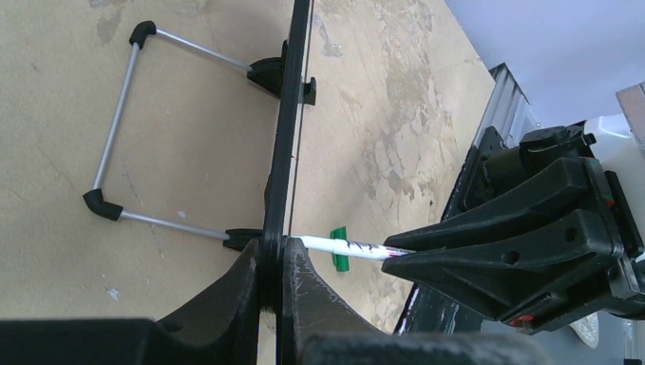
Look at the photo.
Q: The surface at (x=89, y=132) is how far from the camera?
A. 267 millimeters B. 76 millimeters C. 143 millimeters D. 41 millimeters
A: A
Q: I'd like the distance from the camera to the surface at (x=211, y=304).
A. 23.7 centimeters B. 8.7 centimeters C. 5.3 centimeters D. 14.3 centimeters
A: B
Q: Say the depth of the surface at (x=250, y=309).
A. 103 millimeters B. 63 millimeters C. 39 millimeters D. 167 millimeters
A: A
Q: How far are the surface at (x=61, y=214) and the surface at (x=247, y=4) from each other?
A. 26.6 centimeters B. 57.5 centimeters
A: A
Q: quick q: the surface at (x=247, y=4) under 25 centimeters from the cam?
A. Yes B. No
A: B
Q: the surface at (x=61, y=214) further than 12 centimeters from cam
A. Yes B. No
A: A
